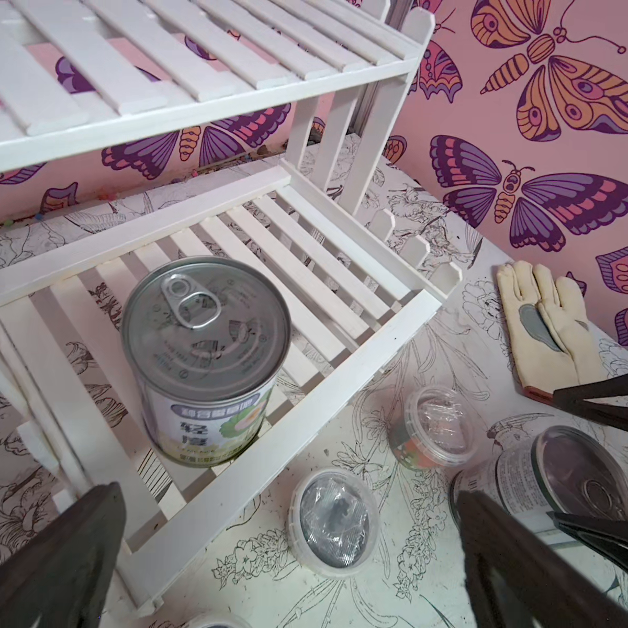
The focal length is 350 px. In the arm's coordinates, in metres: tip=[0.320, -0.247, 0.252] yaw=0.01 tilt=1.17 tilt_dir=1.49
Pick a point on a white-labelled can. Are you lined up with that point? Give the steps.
White-labelled can: pixel (207, 352)
Spot straight below the gripper: (229, 582)
Offset right in the image ≈ -0.030 m
Offset up in the image ≈ 0.061 m
Image right, in the arm's axes = (cos(yaw), sin(yaw)) = (cos(0.01), sin(0.01)) = (1.000, 0.010)
Image up, in the arm's axes = (-sin(yaw), cos(yaw)) = (-0.010, 1.000)
Move = offset right × image right + offset up × image up = -0.030 × (1.000, 0.010) + 0.061 × (-0.010, 1.000) = (-0.031, 0.061) m
New position = tip + move = (0.320, -0.247) + (-0.031, 0.061) = (0.289, -0.186) m
Distance to move = √((-0.031)² + 0.061²) = 0.068 m
Lined up (within 0.02 m)? 0.068 ≥ 0.02, so no
